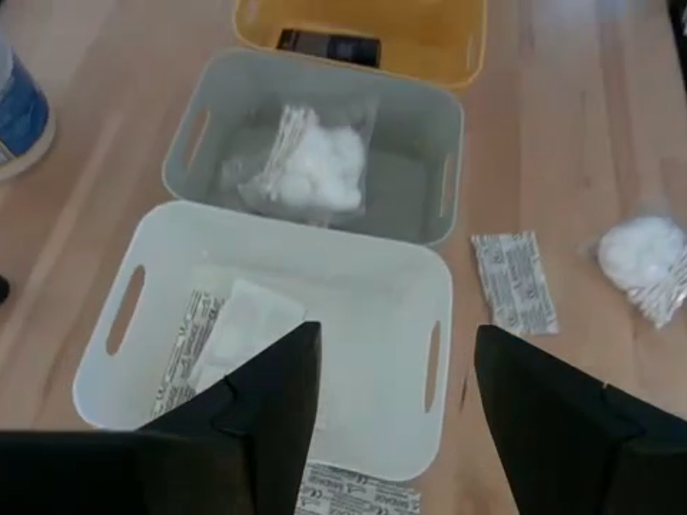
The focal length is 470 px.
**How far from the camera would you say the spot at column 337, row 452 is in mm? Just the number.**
308

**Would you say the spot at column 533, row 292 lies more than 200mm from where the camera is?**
yes

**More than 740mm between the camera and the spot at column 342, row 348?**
no

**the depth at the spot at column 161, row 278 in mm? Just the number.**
314

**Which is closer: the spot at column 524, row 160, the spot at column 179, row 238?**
spot at column 179, row 238

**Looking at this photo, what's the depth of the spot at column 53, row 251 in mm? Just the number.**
358

